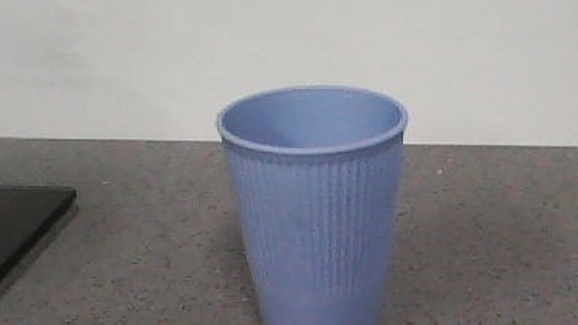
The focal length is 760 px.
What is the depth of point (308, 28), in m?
0.55
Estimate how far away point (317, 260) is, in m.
0.32
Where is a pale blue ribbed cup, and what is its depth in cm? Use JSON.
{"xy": [314, 153], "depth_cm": 29.1}
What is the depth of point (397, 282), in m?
0.41
